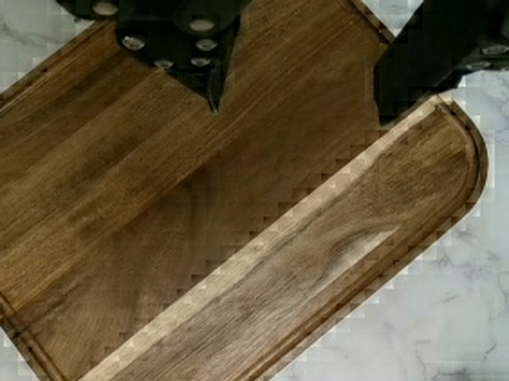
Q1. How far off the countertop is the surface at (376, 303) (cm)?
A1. around 0 cm

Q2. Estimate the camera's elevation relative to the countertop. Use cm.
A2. around 45 cm

